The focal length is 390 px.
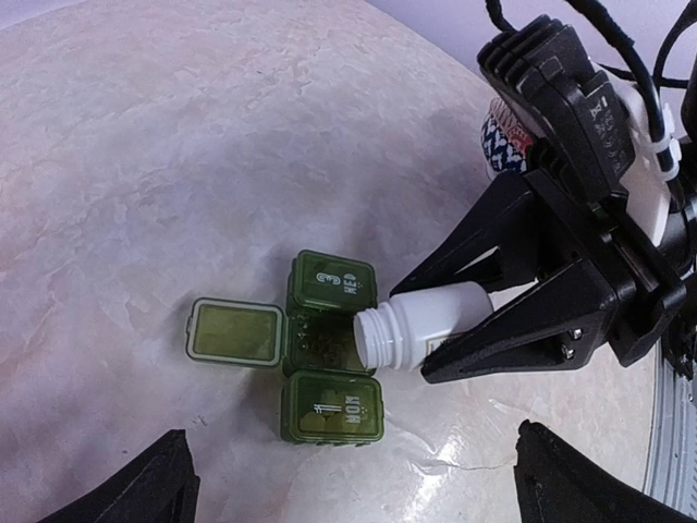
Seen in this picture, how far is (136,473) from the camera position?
0.068m

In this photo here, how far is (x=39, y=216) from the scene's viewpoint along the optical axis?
0.158 meters

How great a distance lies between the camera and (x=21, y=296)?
0.135m

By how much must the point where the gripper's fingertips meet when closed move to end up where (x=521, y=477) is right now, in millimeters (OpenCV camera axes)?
(46, 9, -6)

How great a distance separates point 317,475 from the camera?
0.496 ft

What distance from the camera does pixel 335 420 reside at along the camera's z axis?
144 millimetres

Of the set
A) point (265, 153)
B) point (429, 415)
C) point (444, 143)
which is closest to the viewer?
point (429, 415)

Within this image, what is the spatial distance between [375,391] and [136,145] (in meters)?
0.199

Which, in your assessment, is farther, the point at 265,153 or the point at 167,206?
the point at 265,153

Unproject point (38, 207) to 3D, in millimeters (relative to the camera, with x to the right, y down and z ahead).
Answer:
(-169, -30, 160)

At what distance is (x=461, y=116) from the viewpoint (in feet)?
1.286

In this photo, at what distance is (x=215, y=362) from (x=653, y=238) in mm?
179

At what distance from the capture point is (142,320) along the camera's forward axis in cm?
15.8

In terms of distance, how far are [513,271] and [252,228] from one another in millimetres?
139

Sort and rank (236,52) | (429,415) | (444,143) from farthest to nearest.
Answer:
(444,143)
(236,52)
(429,415)

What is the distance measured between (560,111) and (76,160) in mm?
240

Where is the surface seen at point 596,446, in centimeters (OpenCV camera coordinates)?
(17.9, 13.3, 21.7)

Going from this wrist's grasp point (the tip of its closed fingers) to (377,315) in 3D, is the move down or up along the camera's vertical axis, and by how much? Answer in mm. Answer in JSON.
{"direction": "up", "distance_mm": 29}

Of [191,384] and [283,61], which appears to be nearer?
[191,384]

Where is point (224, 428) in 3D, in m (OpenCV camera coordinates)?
(-0.053, 0.071, 0.148)

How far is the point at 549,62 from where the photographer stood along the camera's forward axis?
72 millimetres

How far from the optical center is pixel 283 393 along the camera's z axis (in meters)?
0.149

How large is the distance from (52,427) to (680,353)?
0.539 meters

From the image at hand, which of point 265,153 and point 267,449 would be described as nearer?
point 267,449

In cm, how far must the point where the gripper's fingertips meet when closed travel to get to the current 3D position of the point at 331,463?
7.4

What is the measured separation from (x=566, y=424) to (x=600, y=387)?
0.062 m

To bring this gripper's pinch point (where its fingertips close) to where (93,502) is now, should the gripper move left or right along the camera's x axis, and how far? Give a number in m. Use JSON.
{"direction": "left", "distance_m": 0.053}
